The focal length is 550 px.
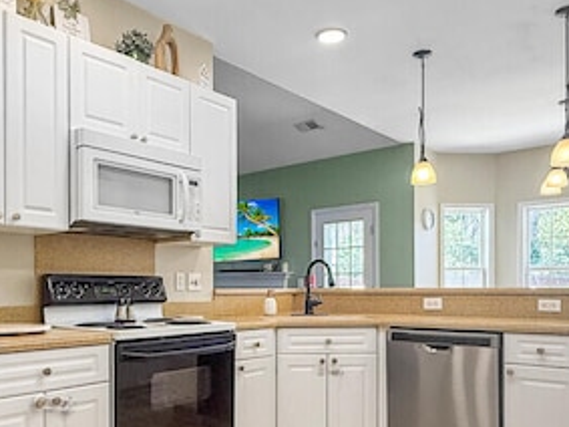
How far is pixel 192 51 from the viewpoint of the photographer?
3672 millimetres

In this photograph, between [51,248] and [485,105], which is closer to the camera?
[51,248]

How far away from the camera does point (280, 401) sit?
2983mm

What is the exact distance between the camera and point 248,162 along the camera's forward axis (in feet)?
24.0

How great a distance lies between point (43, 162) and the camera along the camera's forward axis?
2391mm

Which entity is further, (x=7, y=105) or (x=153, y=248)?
(x=153, y=248)

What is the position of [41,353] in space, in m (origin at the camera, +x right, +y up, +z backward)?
(-0.89, -0.51, -1.91)

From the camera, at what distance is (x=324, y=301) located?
407 centimetres

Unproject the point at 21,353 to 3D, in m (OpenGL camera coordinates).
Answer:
(-0.93, -0.49, -1.84)

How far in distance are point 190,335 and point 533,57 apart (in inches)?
130

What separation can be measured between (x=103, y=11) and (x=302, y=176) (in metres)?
4.37

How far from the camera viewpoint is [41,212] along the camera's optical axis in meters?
2.36

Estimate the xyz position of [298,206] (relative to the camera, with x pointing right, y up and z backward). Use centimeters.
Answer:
(16, 4, -726)

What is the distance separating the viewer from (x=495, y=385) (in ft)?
8.88

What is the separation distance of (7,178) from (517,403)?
8.34ft

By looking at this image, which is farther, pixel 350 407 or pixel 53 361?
pixel 350 407

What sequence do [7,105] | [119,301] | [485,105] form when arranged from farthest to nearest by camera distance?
[485,105], [119,301], [7,105]

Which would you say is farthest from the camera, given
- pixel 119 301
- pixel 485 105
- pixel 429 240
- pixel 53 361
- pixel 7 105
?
pixel 429 240

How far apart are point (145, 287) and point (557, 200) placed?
5.46 meters

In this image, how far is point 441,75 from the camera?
463 cm

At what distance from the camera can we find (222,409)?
260cm

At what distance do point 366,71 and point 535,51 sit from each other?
3.74 feet

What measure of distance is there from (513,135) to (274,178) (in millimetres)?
2866
